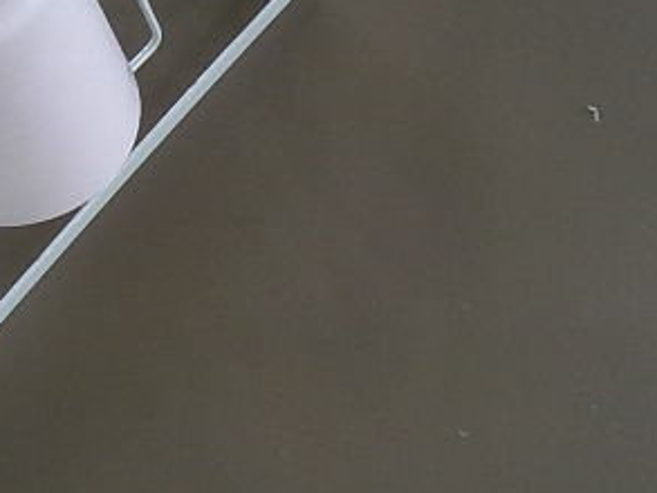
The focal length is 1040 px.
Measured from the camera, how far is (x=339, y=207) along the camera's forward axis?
0.406 m

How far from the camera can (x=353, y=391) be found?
39.4 cm

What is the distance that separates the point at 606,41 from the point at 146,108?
187mm

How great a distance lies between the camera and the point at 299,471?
0.387m

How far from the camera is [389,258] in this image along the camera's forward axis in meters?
0.403

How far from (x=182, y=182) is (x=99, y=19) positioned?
125 millimetres

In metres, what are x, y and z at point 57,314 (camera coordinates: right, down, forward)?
(-0.101, 0.026, 0.394)

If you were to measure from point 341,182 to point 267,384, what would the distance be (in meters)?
0.083

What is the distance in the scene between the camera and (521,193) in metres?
0.410

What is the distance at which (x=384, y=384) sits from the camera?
39.5cm

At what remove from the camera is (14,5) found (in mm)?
247

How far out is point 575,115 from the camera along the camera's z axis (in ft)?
1.369

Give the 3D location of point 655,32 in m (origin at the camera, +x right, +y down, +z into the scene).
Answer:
(0.134, -0.088, 0.425)

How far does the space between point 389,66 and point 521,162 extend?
6.5cm

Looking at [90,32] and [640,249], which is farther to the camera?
[640,249]

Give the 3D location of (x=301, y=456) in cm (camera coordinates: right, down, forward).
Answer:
(-1.0, 7.8, 38.8)

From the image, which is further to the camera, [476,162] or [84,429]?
[476,162]

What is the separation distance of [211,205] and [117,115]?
0.103m

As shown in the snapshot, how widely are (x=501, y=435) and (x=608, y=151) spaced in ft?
0.400

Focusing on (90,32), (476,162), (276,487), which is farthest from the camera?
(476,162)

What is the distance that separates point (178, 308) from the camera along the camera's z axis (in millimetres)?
397

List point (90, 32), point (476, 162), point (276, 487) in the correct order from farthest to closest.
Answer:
point (476, 162) > point (276, 487) > point (90, 32)
